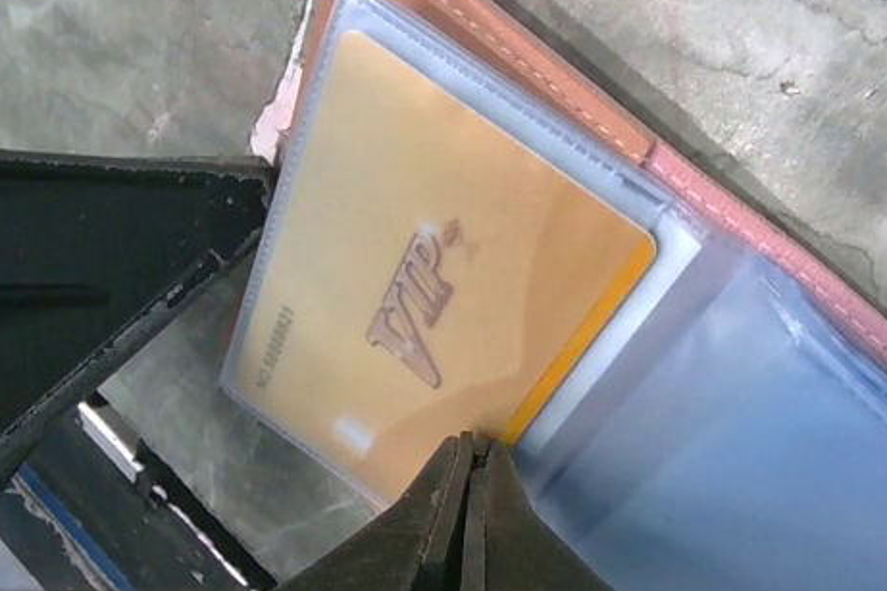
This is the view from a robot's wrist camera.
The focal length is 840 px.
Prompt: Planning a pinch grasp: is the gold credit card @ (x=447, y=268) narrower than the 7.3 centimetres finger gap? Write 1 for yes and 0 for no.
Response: 1

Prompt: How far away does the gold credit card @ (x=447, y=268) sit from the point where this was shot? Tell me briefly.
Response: The estimated depth of the gold credit card @ (x=447, y=268) from the camera is 13.3 centimetres.

